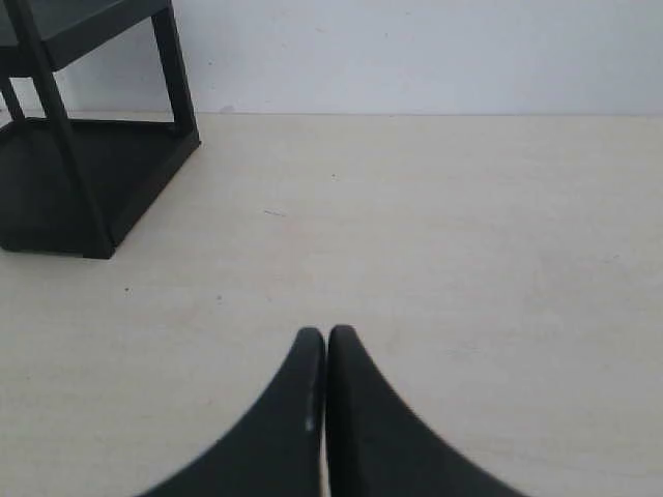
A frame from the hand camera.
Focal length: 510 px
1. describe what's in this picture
A dark two-pronged gripper points over a mostly bare light wood-toned surface, with part of a black rack-like frame at the upper left and a pale wall behind.
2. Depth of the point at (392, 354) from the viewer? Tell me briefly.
346 millimeters from the camera.
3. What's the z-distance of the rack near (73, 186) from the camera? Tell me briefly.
Estimated at 412 millimeters.
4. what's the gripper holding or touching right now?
nothing, it's empty
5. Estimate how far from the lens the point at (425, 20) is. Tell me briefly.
About 601 millimeters from the camera.
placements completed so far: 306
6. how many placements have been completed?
306 placements
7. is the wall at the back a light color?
yes, it's pale
